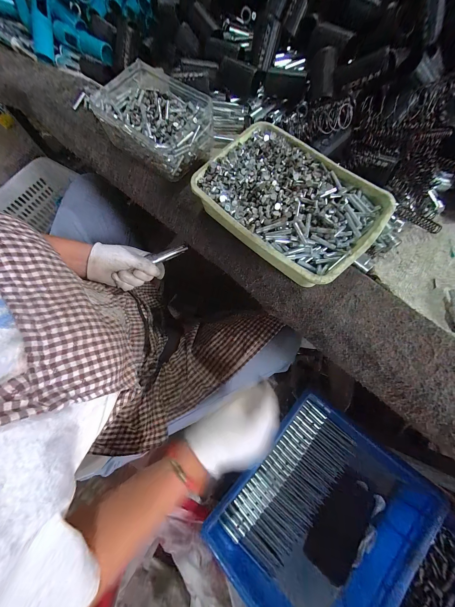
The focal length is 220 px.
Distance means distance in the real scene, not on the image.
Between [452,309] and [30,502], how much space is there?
407 mm

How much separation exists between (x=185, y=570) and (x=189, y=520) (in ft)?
0.246

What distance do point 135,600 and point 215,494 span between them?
0.250 m

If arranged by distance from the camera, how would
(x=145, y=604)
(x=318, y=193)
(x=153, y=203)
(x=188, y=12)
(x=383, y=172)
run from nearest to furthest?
(x=318, y=193), (x=383, y=172), (x=153, y=203), (x=188, y=12), (x=145, y=604)

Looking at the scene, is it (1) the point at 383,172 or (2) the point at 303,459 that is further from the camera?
(2) the point at 303,459

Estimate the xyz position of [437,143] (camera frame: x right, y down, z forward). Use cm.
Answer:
(24.7, -18.8, 26.0)

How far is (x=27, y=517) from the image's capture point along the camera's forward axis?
12.7cm

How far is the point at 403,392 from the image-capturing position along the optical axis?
0.230 m

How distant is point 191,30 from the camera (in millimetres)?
383

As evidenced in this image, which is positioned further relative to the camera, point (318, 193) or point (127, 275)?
point (127, 275)

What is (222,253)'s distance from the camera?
0.978ft

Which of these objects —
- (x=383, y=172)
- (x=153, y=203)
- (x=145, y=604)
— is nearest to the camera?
(x=383, y=172)

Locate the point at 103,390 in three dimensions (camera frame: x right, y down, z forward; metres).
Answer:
(-0.117, 0.081, 0.207)

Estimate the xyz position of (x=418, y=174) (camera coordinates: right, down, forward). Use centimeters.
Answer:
(23.7, -16.0, 27.4)

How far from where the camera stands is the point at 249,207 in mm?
246

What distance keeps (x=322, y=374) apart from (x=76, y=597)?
690 millimetres

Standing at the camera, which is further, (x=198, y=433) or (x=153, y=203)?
(x=153, y=203)

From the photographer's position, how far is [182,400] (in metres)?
0.355

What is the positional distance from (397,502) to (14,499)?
0.610 meters

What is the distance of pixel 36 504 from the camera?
132mm

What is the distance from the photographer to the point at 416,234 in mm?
293

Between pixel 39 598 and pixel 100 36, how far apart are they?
30.14 inches

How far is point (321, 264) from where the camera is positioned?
231 mm
